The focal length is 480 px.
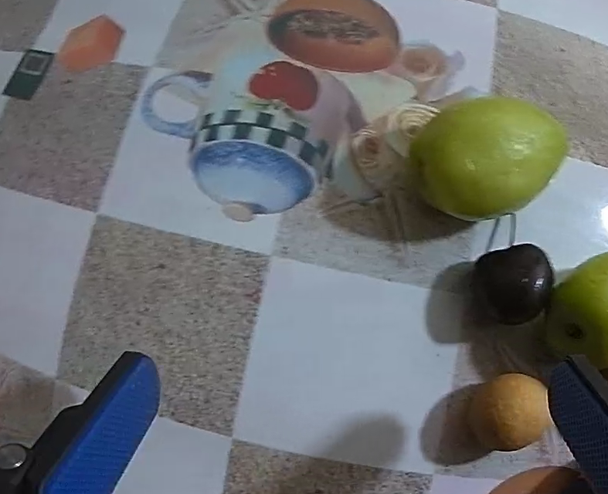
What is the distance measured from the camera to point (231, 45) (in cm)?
17.4

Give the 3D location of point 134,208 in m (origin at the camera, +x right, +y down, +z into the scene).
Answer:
(-0.061, -0.013, 0.162)

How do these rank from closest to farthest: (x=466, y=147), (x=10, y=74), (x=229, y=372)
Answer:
(x=466, y=147)
(x=229, y=372)
(x=10, y=74)

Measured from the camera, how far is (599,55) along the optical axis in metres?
0.168

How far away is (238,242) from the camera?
0.159 m

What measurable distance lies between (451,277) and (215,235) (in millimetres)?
81

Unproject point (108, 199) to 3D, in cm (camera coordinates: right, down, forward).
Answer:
(-7.2, -1.6, 16.3)

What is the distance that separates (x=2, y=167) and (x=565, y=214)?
0.224 metres

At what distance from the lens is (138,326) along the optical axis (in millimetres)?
153

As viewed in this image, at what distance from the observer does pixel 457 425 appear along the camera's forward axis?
0.473ft

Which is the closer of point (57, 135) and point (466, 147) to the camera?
point (466, 147)

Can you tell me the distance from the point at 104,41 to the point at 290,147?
97 millimetres

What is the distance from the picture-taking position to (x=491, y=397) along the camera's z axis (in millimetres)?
130

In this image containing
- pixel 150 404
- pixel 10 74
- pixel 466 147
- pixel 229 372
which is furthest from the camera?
pixel 10 74

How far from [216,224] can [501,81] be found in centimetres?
12.2

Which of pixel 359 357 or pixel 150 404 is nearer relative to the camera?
pixel 150 404

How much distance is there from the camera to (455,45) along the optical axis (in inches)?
6.74

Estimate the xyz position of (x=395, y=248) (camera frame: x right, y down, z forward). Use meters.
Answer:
(0.030, 0.001, 0.157)

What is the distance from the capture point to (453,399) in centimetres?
14.6

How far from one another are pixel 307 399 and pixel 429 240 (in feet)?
0.220

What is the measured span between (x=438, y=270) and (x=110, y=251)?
0.114 metres

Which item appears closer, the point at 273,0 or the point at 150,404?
the point at 150,404

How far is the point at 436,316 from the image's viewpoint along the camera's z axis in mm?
152
